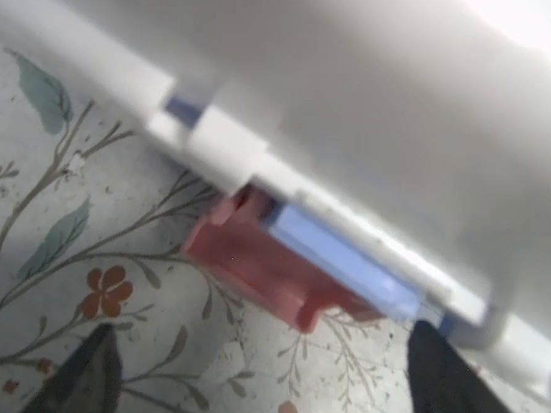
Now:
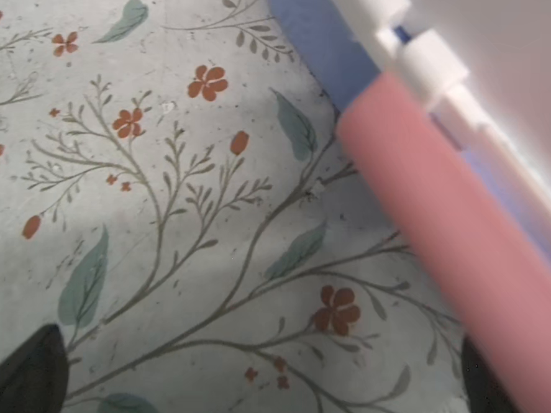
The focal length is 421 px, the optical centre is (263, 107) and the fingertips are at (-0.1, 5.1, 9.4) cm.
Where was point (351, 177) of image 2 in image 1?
[116, 142]
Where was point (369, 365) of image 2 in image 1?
[145, 337]
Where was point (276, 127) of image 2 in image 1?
[19, 97]
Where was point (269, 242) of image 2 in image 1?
[20, 237]
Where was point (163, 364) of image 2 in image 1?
out of view
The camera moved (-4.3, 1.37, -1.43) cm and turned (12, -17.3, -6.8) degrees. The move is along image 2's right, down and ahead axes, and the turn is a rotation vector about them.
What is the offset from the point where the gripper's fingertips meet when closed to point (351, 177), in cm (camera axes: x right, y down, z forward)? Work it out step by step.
Same point in image 1: (116, 142)
Lens distortion: small
Corrected for the turn = (116, 142) rotated by (-12, 17.3, 6.8) degrees = (238, 219)
Disparity in x = 238 - 351 = -113 px
Pixels from centre = 238 - 263 = -25 px
Depth = (focal length × move right - pixels from centre × move ahead) / disparity = (421 × (-4.3) - (-25) × (-1.43)) / (-113) = (-1810.3 - 35.75) / (-113) = -1846.05 / (-113) = 16.3 cm
Right of the camera ≈ 3.4 cm
Down from the camera ≈ 2.5 cm
Offset = (right, down, depth) - fingertips = (3.4, 2.5, 16.3) - (-0.1, 5.1, 9.4) = (3.5, -2.6, 6.9) cm
If I closed now, would that point be between the fingertips? no
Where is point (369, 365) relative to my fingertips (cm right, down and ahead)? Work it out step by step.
Same point in image 1: (145, 337)
Lens distortion: small
Corrected for the turn = (145, 337) rotated by (-12, 17.3, 6.8) degrees = (234, 442)
Disparity in x = 234 - 369 = -135 px
Pixels from centre = 234 - 263 = -29 px
Depth = (focal length × move right - pixels from centre × move ahead) / disparity = (421 × (-4.3) - (-29) × (-1.43)) / (-135) = (-1810.3 - 41.47) / (-135) = -1851.77 / (-135) = 13.7 cm
Right of the camera ≈ 3.5 cm
Down from the camera ≈ 7.9 cm
Offset = (right, down, depth) - fingertips = (3.5, 7.9, 13.7) - (-0.1, 5.1, 9.4) = (3.6, 2.8, 4.3) cm
If I closed now, would that point be between the fingertips? no
